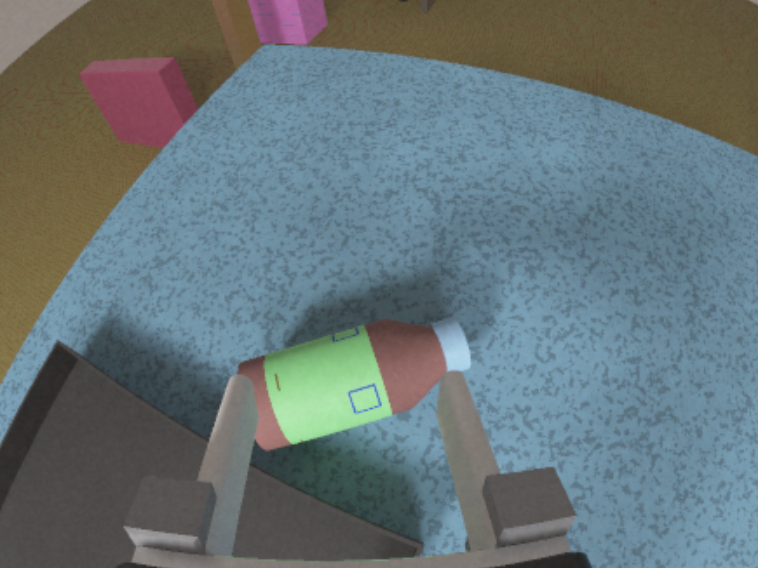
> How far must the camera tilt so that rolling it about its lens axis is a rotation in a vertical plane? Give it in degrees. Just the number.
59
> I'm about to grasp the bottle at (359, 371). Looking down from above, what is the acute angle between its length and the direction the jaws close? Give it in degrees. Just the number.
14
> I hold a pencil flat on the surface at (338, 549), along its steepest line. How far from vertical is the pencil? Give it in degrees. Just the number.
90
